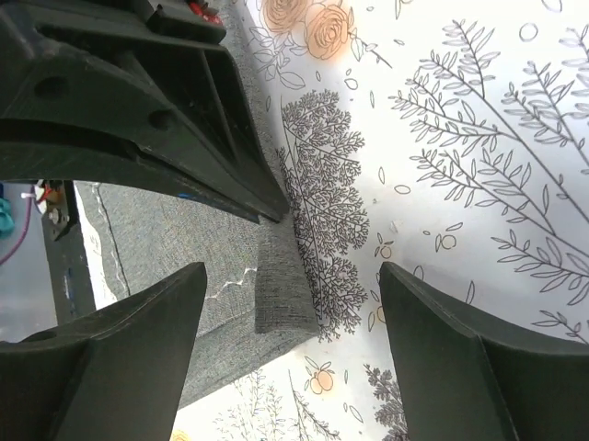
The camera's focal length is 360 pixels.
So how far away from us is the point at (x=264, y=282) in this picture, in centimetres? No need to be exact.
Maybe 17 centimetres.
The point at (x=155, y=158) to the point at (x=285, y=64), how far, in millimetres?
109 millimetres
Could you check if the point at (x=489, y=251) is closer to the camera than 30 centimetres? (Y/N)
Y
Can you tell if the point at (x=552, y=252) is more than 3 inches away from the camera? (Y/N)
Y
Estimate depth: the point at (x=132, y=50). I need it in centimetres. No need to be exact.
10 centimetres from the camera.
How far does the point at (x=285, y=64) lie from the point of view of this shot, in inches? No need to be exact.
That's 8 inches.
